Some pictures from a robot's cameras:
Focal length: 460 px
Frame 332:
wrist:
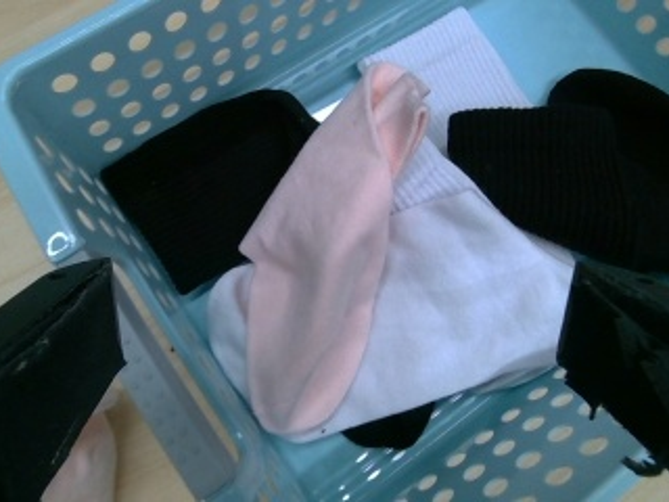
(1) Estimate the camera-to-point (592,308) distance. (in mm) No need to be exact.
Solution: 84 millimeters
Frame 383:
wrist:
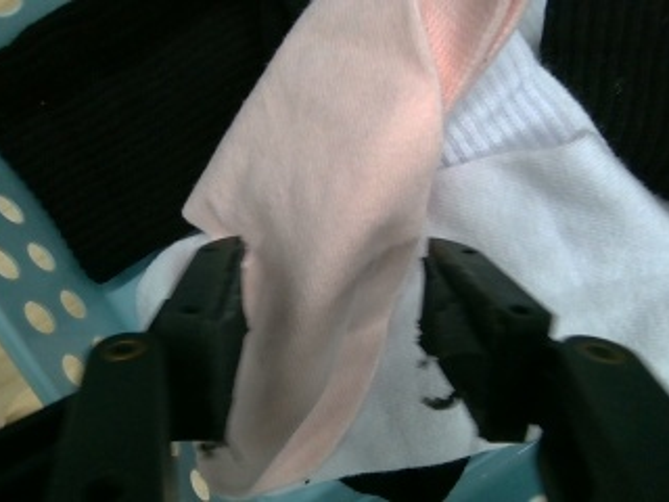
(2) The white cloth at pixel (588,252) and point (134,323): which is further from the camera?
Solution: point (134,323)
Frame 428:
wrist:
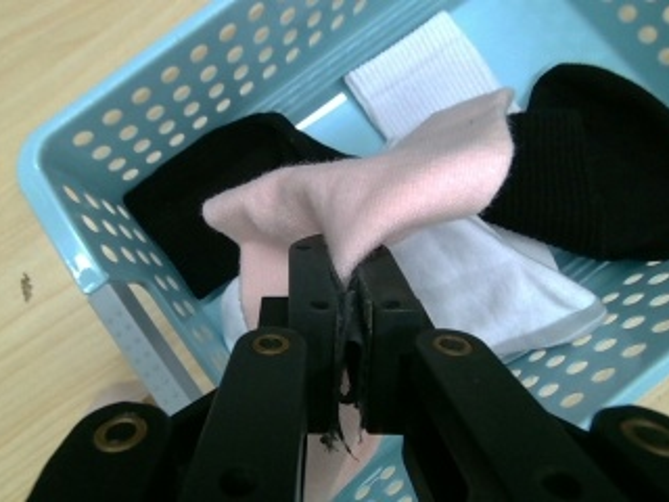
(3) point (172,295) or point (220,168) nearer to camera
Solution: point (172,295)
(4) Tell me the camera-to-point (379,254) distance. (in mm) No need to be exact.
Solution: 112 millimeters
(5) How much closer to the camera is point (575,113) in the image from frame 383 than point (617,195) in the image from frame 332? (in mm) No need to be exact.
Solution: 89 millimeters
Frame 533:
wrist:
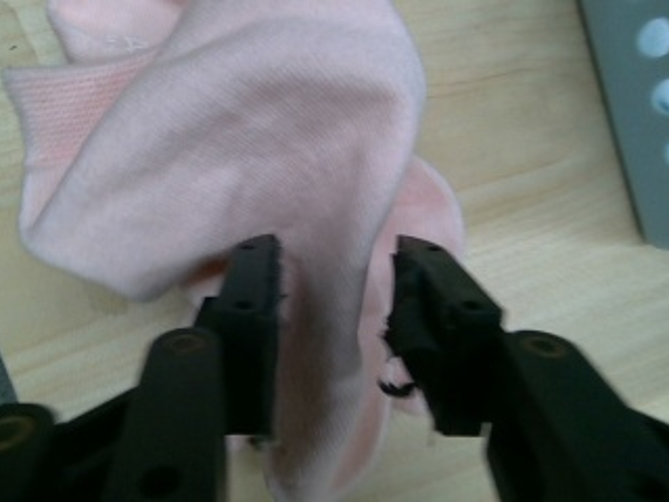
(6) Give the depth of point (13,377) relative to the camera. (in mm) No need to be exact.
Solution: 117 millimeters
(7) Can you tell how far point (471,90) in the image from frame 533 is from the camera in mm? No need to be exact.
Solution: 137 millimeters
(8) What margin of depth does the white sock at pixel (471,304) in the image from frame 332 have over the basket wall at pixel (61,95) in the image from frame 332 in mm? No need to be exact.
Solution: 42 millimeters
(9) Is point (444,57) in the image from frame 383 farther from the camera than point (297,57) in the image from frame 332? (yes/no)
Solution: no
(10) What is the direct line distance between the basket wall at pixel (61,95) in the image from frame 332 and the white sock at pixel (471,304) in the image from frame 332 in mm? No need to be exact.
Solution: 177 millimeters
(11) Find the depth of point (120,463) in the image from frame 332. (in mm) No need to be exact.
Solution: 192 millimeters
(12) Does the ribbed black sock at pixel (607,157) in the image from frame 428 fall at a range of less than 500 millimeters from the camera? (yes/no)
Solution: yes
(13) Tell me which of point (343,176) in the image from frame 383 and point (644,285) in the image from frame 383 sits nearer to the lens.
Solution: point (343,176) in the image from frame 383
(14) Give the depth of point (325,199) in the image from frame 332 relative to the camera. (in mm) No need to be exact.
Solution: 179 millimeters
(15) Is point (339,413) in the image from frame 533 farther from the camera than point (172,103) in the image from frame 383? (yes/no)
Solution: no
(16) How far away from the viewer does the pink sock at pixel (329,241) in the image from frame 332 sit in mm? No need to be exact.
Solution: 171 millimeters
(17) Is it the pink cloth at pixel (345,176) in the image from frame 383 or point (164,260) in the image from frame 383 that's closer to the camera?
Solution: the pink cloth at pixel (345,176) in the image from frame 383
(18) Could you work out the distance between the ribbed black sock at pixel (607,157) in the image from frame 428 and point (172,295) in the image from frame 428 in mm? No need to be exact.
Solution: 228 millimeters
